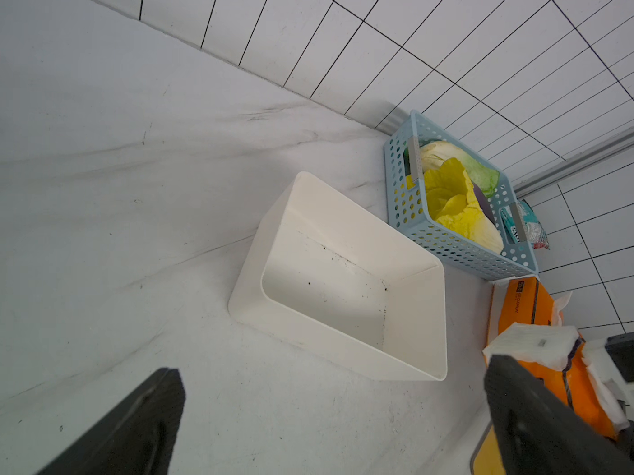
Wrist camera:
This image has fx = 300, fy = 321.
gripper approach distance the blue perforated basket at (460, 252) = 33.6 cm
the blue perforated basket offset from gripper (L/R) = Right: 22.5 cm
